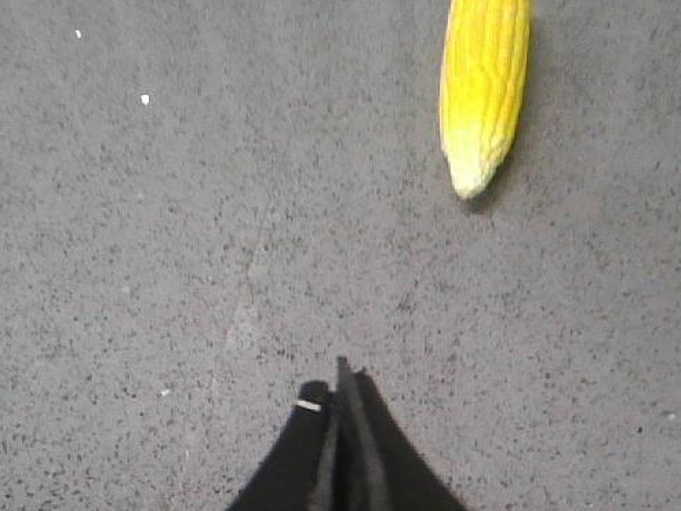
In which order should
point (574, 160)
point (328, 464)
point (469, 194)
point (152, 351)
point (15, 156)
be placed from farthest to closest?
1. point (15, 156)
2. point (574, 160)
3. point (469, 194)
4. point (152, 351)
5. point (328, 464)

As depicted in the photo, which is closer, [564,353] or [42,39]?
[564,353]

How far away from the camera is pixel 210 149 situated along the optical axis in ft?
1.371

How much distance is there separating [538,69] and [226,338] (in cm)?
26.9

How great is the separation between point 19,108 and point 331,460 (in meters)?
0.450

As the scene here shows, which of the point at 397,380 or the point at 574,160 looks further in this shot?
the point at 574,160

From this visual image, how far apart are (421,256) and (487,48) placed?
0.431ft

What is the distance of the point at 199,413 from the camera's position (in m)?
0.308

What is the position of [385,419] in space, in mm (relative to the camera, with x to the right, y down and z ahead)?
(6, 23, 96)

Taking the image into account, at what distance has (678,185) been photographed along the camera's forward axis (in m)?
0.371

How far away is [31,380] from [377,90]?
268mm

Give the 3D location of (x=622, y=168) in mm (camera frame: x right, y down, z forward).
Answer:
(156, -48, 382)

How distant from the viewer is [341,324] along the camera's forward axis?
33.2 cm

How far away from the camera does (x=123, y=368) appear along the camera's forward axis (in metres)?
0.326

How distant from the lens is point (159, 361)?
327 mm

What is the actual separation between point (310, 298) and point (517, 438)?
4.65 inches

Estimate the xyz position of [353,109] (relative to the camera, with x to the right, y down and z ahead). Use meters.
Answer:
(0.008, -0.094, 0.433)

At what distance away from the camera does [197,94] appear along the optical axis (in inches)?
17.90

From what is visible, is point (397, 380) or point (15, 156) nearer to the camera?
point (397, 380)

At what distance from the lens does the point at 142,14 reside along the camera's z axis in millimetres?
526

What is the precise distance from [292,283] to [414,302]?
0.207 feet

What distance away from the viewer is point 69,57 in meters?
0.497

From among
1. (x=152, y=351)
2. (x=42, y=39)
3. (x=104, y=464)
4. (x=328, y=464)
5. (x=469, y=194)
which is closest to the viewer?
(x=328, y=464)
